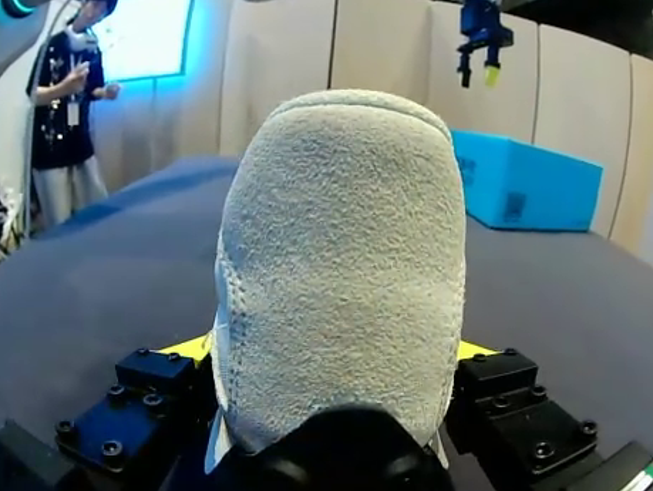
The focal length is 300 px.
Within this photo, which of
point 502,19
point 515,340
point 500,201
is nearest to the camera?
point 515,340

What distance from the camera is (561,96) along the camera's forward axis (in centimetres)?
135.6

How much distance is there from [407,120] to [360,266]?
4.1 cm

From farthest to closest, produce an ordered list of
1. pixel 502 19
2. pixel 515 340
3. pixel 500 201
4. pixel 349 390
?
1. pixel 502 19
2. pixel 500 201
3. pixel 515 340
4. pixel 349 390

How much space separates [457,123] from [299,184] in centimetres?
203.2

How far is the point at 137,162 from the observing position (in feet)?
5.64

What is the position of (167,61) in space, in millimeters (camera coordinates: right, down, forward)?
(-1036, -1160, 1459)

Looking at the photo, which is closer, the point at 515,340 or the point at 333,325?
the point at 333,325

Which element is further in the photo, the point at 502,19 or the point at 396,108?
the point at 502,19

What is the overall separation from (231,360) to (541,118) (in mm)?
2224

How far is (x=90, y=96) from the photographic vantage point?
1.03m

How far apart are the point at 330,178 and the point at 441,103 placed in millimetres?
2032

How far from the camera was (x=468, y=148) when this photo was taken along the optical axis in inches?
18.52

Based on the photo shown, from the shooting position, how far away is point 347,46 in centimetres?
140.6

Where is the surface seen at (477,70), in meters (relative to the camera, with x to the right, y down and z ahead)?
(1.001, -1.137, 1.544)

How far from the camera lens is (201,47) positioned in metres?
1.54

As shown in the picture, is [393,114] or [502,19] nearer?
[393,114]

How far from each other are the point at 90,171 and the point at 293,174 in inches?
64.51

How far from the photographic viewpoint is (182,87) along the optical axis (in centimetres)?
162.1

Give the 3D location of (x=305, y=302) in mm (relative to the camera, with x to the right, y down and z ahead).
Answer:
(-5, 13, 69)

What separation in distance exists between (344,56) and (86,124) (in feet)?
4.73

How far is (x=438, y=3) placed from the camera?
4.733ft

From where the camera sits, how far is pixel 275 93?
1600 millimetres
